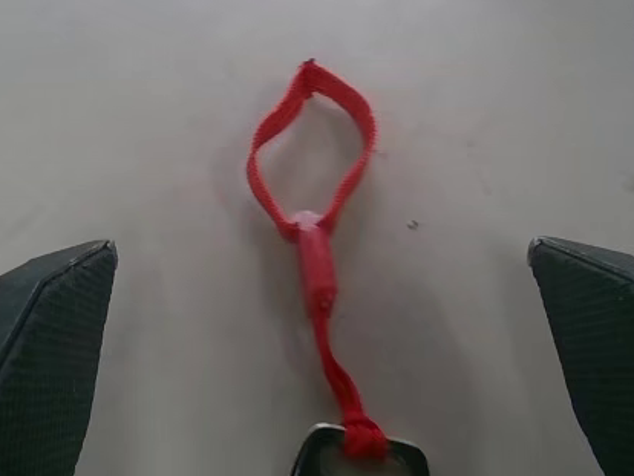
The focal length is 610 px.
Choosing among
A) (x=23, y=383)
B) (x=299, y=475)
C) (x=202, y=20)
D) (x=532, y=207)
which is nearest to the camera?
(x=23, y=383)

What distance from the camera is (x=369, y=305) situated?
0.114 metres

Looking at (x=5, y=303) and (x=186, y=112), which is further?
(x=186, y=112)

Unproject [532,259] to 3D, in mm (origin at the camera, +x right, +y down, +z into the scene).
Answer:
(39, 4, 113)

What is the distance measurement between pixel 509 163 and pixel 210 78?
0.073m

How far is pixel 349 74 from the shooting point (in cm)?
14.8

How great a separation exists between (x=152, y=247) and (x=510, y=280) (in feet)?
0.230

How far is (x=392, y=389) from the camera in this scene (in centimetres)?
10.5

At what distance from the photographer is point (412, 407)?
0.103 m

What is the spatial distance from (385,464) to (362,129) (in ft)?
0.235

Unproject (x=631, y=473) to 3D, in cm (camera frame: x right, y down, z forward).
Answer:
(3.9, 2.9, 7.7)

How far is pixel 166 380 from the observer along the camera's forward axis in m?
0.105

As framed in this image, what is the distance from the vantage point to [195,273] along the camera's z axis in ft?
0.386

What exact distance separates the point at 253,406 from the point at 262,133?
59mm

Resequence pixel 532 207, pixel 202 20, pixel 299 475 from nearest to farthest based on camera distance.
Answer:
pixel 299 475
pixel 532 207
pixel 202 20

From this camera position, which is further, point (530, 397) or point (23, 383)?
point (530, 397)

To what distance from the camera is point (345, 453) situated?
0.099 meters

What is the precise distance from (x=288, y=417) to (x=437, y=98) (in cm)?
8.2

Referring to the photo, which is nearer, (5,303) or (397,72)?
(5,303)

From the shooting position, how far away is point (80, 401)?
82 millimetres

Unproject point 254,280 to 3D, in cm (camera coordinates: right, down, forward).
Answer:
(-1.2, 0.8, 11.7)

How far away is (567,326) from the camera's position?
0.094 metres

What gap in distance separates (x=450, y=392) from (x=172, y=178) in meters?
0.072
